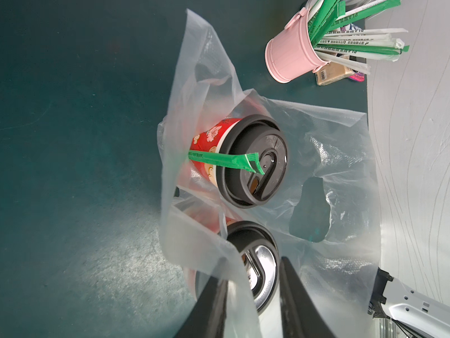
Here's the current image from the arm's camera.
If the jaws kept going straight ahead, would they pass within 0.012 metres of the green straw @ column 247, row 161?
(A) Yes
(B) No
(B)
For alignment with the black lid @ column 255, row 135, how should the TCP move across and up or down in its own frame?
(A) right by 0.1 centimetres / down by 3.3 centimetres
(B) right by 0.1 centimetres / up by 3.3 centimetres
(B)
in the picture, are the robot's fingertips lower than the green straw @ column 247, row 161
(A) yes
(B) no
(A)
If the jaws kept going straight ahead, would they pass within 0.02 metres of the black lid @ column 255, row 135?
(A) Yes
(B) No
(B)
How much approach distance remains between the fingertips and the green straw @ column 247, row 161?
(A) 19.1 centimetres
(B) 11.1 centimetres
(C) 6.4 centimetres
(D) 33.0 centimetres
(C)
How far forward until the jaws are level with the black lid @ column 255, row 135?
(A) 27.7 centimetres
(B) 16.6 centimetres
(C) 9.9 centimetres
(C)
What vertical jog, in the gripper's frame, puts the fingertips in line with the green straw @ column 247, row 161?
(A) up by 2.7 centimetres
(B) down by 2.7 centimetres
(A)
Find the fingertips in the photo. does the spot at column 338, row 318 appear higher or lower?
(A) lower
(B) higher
(A)
